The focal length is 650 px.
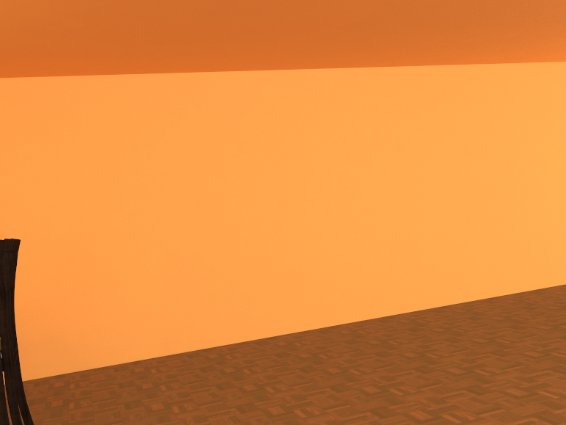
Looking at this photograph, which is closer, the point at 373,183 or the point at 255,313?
the point at 255,313

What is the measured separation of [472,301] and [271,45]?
234 cm

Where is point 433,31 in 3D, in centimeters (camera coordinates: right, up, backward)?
(86, 103, -368)

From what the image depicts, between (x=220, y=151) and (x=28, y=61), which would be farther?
(x=220, y=151)

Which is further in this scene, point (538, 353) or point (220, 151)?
point (220, 151)

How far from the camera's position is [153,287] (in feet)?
13.1

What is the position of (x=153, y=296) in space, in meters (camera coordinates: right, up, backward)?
(-0.78, -0.51, -3.98)

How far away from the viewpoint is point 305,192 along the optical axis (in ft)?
14.1

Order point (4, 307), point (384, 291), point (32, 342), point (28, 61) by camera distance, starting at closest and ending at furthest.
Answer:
point (4, 307) → point (28, 61) → point (32, 342) → point (384, 291)

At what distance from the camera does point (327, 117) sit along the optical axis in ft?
14.3

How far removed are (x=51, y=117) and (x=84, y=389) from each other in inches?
61.5

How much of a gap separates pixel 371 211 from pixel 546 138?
159 centimetres

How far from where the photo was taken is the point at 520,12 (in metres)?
3.44

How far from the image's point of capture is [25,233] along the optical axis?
3.78 meters

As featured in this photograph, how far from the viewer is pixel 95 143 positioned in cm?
391

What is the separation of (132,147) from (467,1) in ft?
6.84

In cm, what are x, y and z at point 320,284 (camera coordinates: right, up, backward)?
(25, -48, -430)

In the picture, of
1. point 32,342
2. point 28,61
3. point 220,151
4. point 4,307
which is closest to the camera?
point 4,307

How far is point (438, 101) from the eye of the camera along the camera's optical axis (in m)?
4.62

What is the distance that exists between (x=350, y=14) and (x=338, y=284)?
1853 millimetres

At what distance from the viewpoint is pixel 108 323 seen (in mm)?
3895

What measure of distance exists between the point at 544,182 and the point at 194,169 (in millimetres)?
2663

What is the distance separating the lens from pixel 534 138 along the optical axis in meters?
4.86
